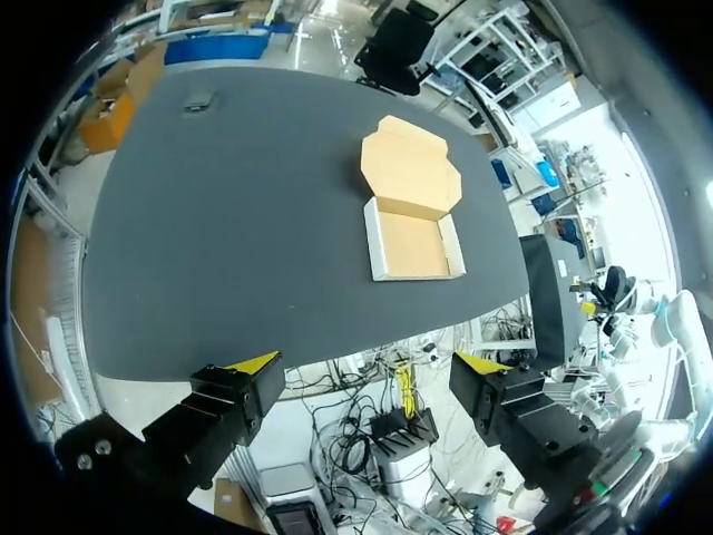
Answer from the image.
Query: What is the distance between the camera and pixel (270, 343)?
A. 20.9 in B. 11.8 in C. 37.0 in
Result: B
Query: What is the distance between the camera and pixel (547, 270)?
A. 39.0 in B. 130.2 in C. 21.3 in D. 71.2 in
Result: A
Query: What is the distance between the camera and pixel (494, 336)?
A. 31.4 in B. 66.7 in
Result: B
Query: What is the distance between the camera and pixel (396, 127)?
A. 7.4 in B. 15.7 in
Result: B
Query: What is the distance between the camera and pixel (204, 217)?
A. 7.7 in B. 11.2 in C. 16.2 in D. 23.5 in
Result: B
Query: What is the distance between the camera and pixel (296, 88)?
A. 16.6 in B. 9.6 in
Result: A
